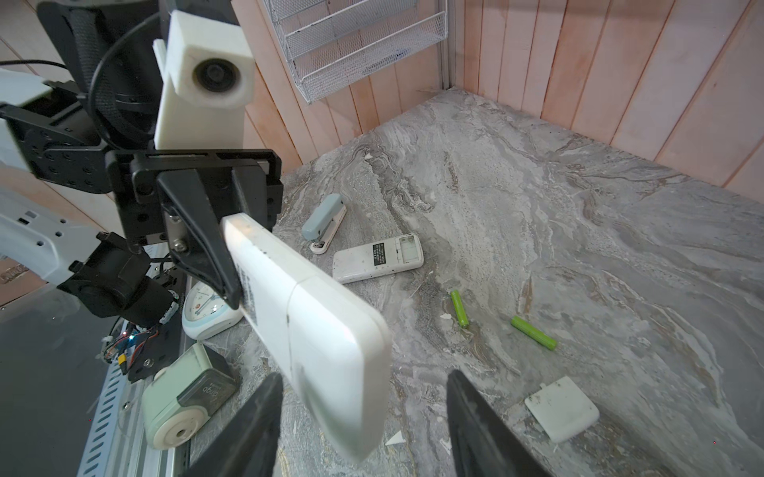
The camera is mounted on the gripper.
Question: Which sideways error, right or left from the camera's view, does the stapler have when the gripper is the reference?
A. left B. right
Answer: A

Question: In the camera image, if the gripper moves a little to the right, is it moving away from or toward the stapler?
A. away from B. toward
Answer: A

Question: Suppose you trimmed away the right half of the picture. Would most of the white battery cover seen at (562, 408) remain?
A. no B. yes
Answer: A

